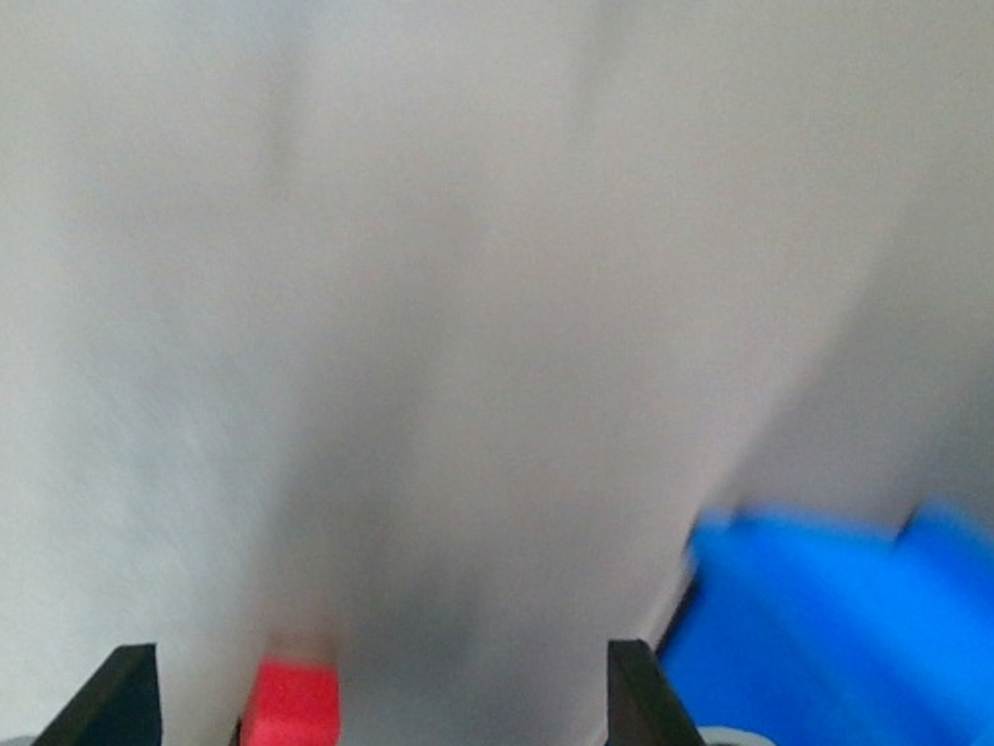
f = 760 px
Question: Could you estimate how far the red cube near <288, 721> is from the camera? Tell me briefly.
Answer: 32.7 centimetres or so.

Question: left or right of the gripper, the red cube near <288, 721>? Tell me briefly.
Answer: For the red cube near <288, 721>, it's left.

